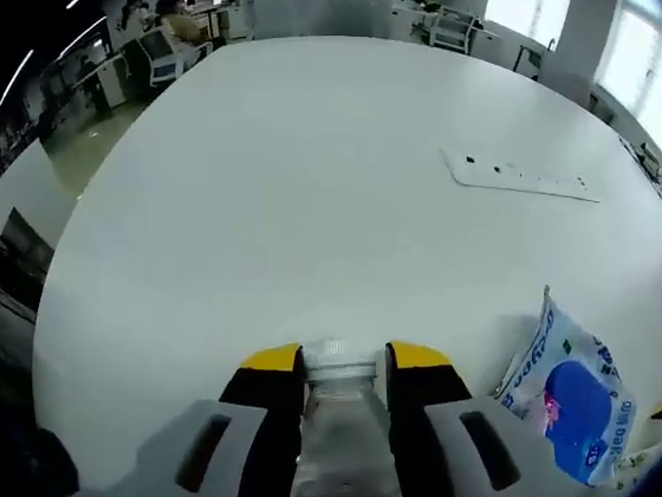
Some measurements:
What's the length of the vector from the flat white power strip @ x=516, y=175 to the point at x=271, y=206? Answer: around 10.0 inches
Need depth of the flat white power strip @ x=516, y=175 from the camera. Answer: around 8.3 inches
how much behind the point at x=337, y=260 is the point at x=175, y=133 Answer: around 3.4 inches
Does the camera see the point at x=400, y=66 from a shorter distance than the point at x=263, y=299? Yes or no? Answer: no
how far away is the point at x=214, y=220 from the camera in this shot Answer: around 6.9 inches
How much is the distance from the point at x=263, y=299 to the point at x=337, y=260? Answer: around 2.1 inches
